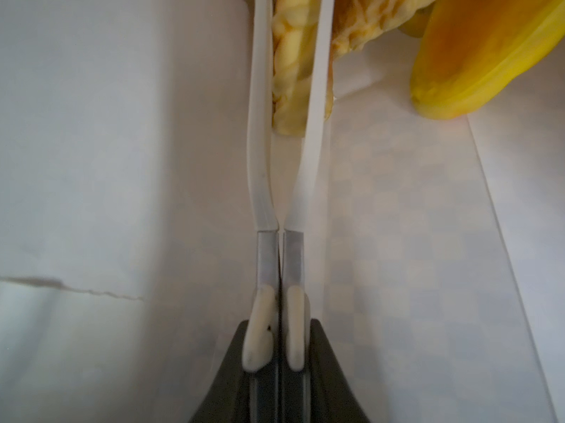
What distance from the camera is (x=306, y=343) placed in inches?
3.00

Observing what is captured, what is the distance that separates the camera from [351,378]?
0.193 meters

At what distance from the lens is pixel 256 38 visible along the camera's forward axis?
0.090 meters

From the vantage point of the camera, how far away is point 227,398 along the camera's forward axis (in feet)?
0.204

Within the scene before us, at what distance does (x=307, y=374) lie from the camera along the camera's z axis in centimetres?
6.8

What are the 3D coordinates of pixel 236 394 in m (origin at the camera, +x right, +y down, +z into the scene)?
(-0.012, 0.045, 0.064)

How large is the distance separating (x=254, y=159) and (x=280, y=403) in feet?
0.240

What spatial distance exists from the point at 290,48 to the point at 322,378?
108mm

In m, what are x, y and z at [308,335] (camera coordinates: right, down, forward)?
(0.008, 0.038, 0.080)

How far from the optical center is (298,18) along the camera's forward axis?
0.302 ft

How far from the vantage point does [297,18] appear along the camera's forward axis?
0.092 m

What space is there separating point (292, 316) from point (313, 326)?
19 mm

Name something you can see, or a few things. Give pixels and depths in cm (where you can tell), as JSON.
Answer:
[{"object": "ridged pale-yellow pastry", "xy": [288, 73], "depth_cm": 9.7}, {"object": "smooth yellow pastry", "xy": [479, 62]}]

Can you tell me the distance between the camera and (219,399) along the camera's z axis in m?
0.062
